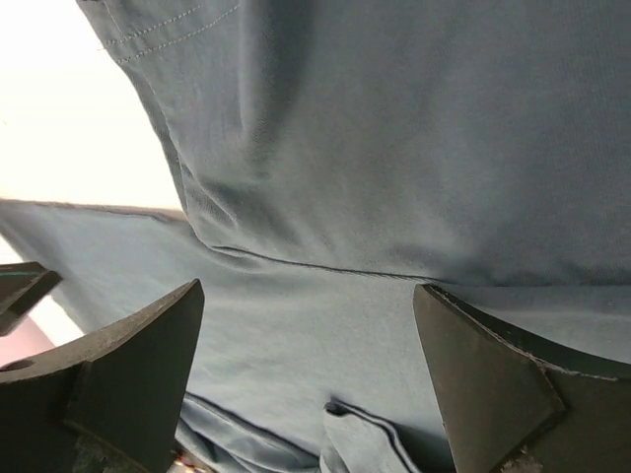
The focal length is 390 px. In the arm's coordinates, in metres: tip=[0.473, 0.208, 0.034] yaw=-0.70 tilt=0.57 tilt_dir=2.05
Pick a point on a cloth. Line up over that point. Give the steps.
Cloth: at (365, 150)
Where the gripper would land: (332, 262)
Error right in the picture ≈ 0.012 m
Error up in the picture ≈ 0.053 m
Picture right, in the arm's axes = (cos(yaw), sin(yaw)) = (cos(-0.70), sin(-0.70)) = (0.765, -0.644)
Picture up, in the arm's axes = (-sin(yaw), cos(yaw)) = (0.644, 0.765)
Move = error right × picture right + error up × picture up = 0.012 × (0.765, -0.644) + 0.053 × (0.644, 0.765) = (0.043, 0.033) m
Goal = tip + move = (0.473, 0.208) + (0.043, 0.033) = (0.516, 0.241) m
Length of the move = √(0.043² + 0.033²) = 0.054 m
Lined up before moving (within 0.02 m)? 0.054 ≥ 0.02, so no
